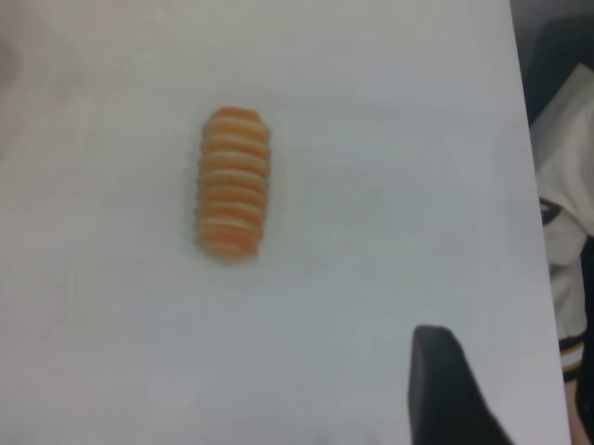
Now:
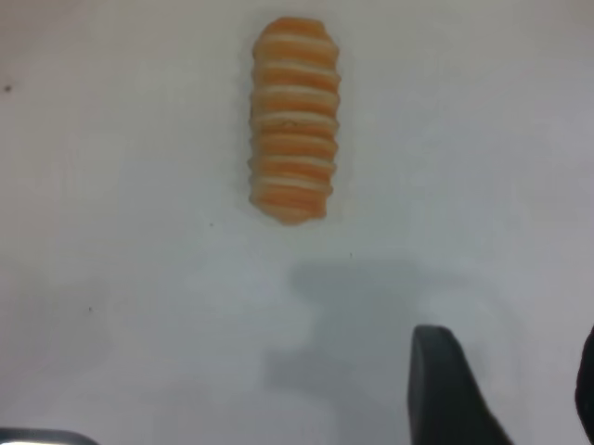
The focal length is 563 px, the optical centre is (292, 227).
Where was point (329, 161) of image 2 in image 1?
[261, 209]
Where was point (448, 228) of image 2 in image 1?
[361, 271]
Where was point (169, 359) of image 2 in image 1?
[114, 379]
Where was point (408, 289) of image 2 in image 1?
[328, 321]
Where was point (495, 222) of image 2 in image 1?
[398, 267]
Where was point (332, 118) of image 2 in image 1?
[264, 178]
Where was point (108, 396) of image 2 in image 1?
[55, 412]
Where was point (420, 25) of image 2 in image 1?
[334, 120]
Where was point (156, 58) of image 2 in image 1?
[124, 135]
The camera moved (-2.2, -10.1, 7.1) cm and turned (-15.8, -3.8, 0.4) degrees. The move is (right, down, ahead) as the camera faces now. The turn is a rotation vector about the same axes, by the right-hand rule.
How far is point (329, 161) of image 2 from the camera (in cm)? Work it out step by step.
In image 1: (261, 209)
Lens distortion: small
Corrected for the turn = (261, 209) rotated by (15.8, 3.8, -0.4) degrees = (297, 48)
Shift in y = 48 - 161 = -113 px
Pixels from centre = 48 - 227 = -179 px
Depth = (focal length × move down - pixels from centre × move ahead) / shift = (563 × (-10.1) - (-179) × 7.1) / (-113) = (-5686.3 - (-1270.9)) / (-113) = -4415.4 / (-113) = 39.1 cm
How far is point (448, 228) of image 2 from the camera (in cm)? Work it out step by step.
In image 1: (361, 271)
Lens distortion: small
Corrected for the turn = (361, 271) rotated by (15.8, 3.8, -0.4) degrees = (401, 113)
Shift in y = 113 - 228 = -115 px
Pixels from centre = 113 - 227 = -114 px
Depth = (focal length × move down - pixels from centre × move ahead) / shift = (563 × (-10.1) - (-114) × 7.1) / (-115) = (-5686.3 - (-809.4)) / (-115) = -4876.9 / (-115) = 42.4 cm
